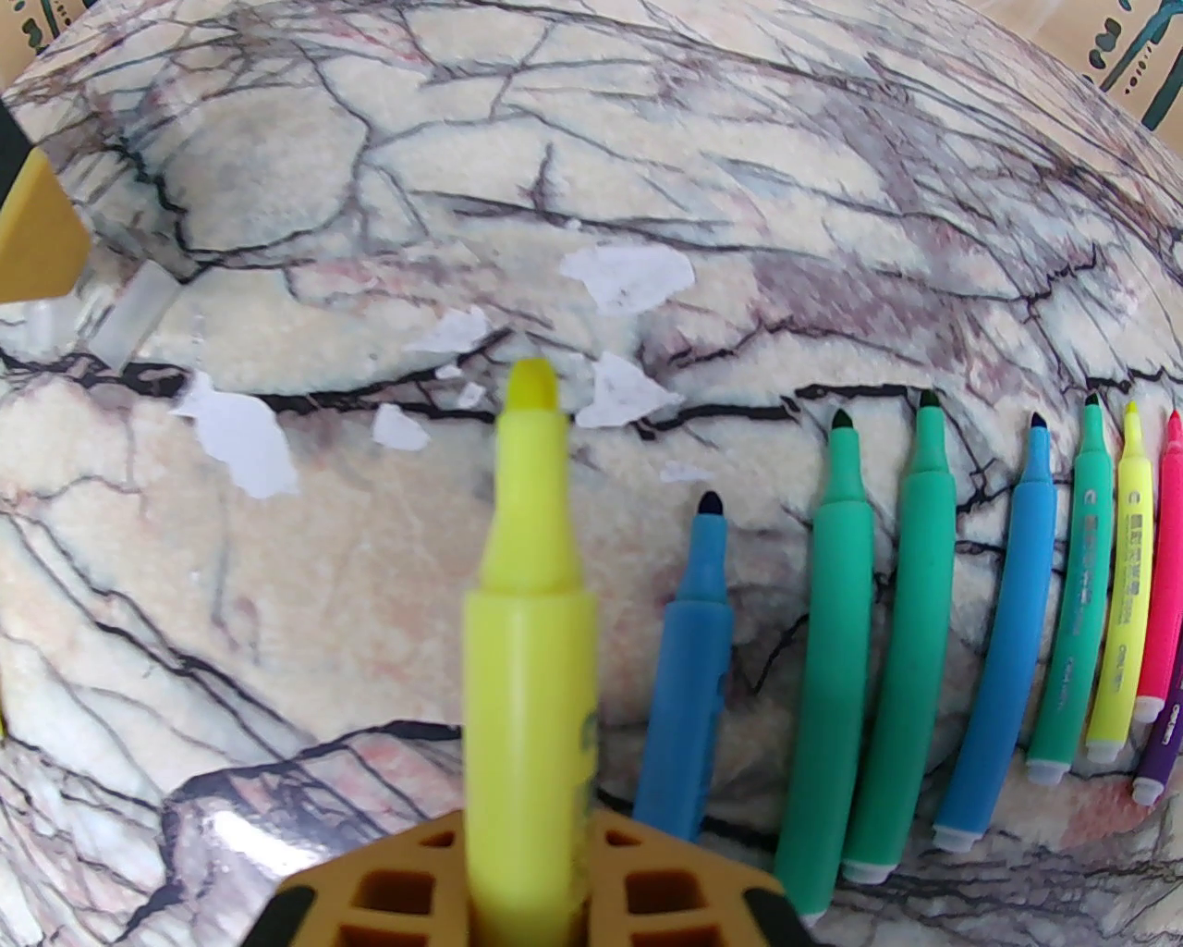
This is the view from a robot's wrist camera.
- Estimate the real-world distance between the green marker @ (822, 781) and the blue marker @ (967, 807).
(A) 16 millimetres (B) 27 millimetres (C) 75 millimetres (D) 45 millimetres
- (D)
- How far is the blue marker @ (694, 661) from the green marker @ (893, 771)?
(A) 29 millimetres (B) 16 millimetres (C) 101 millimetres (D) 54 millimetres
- (D)
